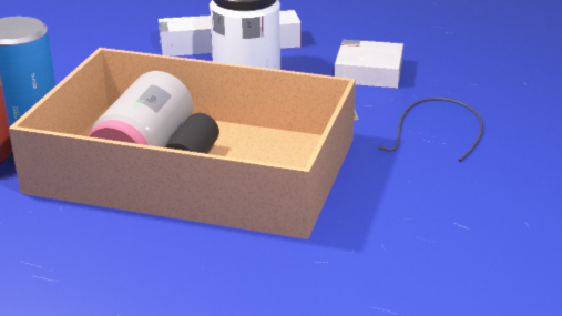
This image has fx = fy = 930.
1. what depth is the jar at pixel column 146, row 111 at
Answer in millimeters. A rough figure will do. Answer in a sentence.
The estimated depth of the jar at pixel column 146, row 111 from the camera is 956 millimetres.
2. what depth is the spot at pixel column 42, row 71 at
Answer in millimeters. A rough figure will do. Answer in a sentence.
The estimated depth of the spot at pixel column 42, row 71 from the camera is 1045 millimetres.
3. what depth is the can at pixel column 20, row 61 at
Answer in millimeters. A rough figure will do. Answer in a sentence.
The estimated depth of the can at pixel column 20, row 61 from the camera is 1023 millimetres.
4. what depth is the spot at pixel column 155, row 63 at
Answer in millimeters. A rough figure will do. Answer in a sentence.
The estimated depth of the spot at pixel column 155, row 63 from the camera is 1064 millimetres.
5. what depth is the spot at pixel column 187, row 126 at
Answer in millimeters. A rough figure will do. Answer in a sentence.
The estimated depth of the spot at pixel column 187, row 126 from the camera is 984 millimetres.
